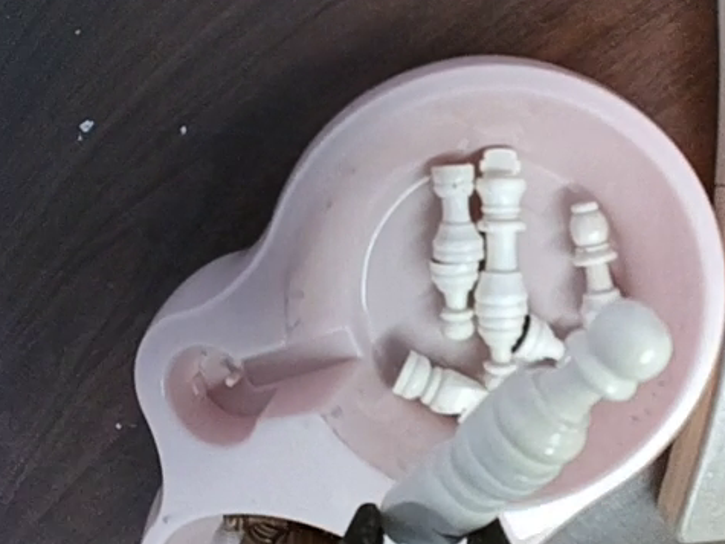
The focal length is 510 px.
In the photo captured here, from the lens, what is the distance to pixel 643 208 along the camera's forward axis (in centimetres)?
14.0

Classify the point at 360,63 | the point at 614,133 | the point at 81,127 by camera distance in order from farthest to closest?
the point at 81,127, the point at 360,63, the point at 614,133

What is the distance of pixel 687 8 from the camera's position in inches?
6.02

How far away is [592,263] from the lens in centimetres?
15.6

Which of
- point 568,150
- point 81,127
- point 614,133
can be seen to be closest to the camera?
point 614,133

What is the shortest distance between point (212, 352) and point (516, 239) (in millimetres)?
106

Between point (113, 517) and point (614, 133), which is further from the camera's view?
point (113, 517)

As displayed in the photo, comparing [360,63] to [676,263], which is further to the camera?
[360,63]

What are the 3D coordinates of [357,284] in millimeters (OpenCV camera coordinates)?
(-2, 5, 179)

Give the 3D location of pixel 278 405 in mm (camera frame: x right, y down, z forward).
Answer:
(-27, 42, 157)

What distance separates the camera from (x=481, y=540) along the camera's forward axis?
0.077 m

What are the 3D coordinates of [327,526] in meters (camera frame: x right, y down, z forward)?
(-0.013, 0.084, 0.156)

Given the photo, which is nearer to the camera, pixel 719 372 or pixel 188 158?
pixel 719 372

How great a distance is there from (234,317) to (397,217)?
0.064 meters

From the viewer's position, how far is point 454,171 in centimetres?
15.7

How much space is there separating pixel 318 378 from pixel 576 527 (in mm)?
135

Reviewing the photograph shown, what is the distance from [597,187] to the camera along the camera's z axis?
0.153 m

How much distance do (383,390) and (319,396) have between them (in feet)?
0.089

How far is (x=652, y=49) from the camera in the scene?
159 millimetres

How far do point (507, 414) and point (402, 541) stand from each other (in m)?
0.040

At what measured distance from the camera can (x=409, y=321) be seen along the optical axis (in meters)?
0.180

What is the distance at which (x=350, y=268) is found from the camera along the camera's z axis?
17.2cm

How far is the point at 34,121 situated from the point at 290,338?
0.185 meters
